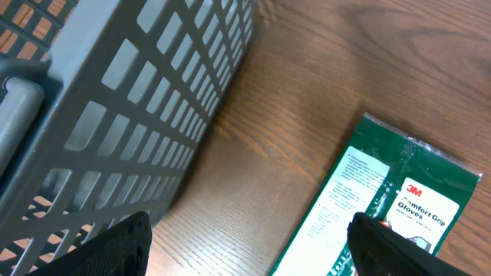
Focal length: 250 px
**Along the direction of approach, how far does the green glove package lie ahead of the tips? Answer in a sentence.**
It's 16.1 centimeters.

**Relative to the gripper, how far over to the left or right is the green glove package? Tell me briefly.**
Close to 16.9 centimeters to the right.

